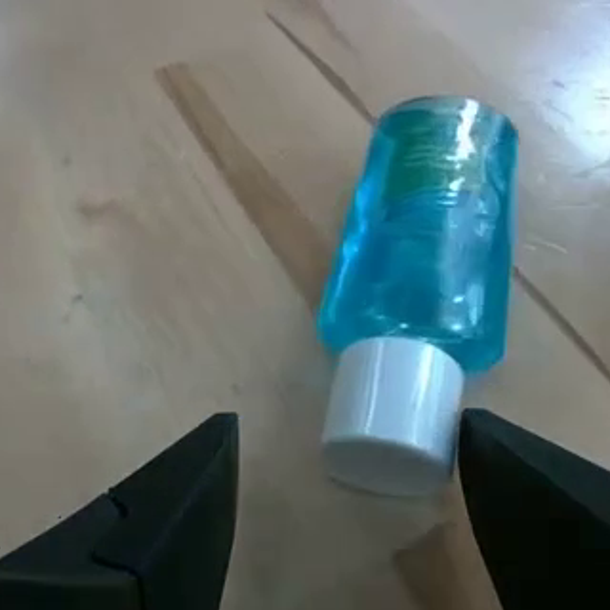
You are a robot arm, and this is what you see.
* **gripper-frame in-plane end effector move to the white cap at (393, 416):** Right by 0.4 centimeters, up by 1.0 centimeters
